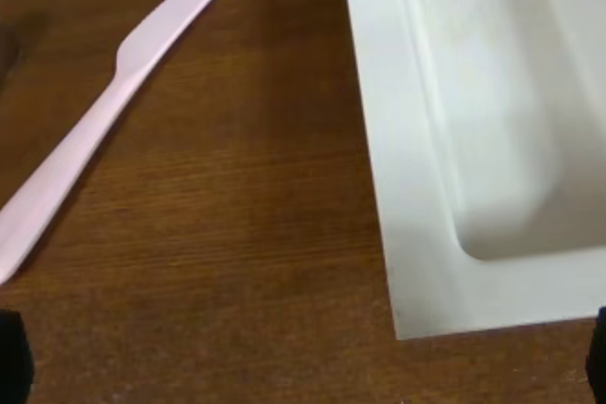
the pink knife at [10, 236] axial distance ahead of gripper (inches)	4.2
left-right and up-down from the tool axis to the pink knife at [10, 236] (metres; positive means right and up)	[-0.112, -0.059]
